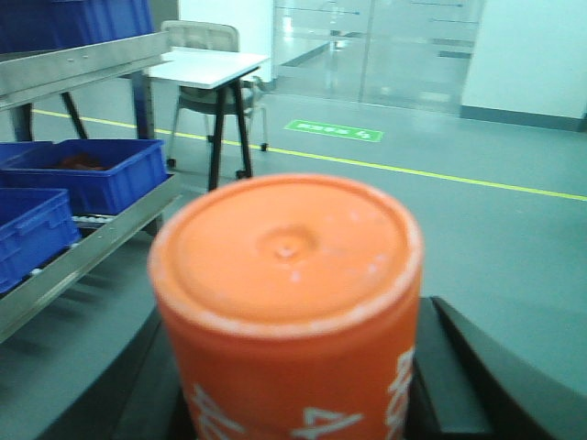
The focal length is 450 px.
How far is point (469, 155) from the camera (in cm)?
345.3
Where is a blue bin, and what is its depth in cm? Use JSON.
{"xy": [38, 226], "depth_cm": 128.5}
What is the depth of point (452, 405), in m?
0.091
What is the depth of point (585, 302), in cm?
189.0
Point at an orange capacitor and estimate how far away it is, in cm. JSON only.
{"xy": [286, 275], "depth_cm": 7.3}
